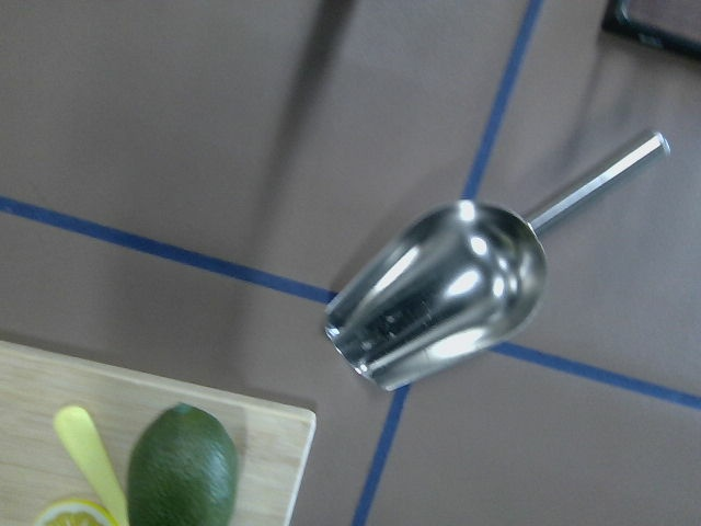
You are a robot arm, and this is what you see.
Question: how far pixel [585, 181] from pixel [227, 426]
In cm, please.
Answer: ~29.5 cm

Question: distance camera pixel [331, 39]
In cm, please.
Answer: ~33.6 cm

Question: Tell me the distance from the viewpoint to pixel [605, 224]. In cm, please.
Answer: ~36.1 cm

Question: Could you tell me how far apart pixel [661, 77] and pixel [605, 224] really are, in cm?
Answer: ~11.0 cm

Question: Report the depth value at pixel [409, 236]. In cm, please.
Answer: ~31.9 cm

